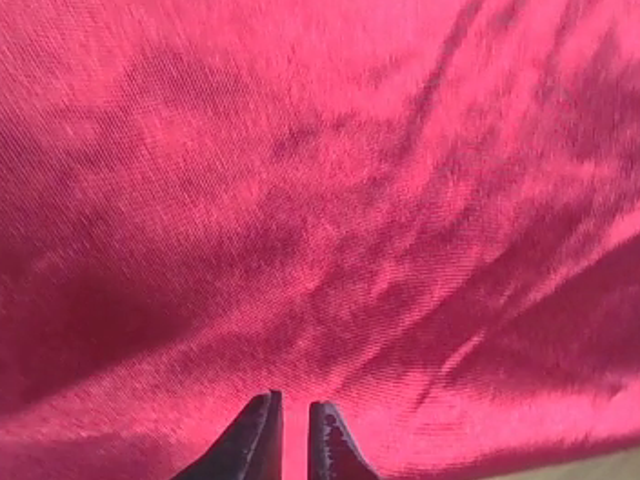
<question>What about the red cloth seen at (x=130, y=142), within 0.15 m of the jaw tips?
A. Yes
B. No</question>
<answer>A</answer>
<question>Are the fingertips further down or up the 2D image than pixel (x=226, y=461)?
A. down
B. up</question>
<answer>B</answer>
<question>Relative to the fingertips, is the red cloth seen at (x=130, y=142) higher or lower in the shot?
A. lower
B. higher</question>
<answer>B</answer>
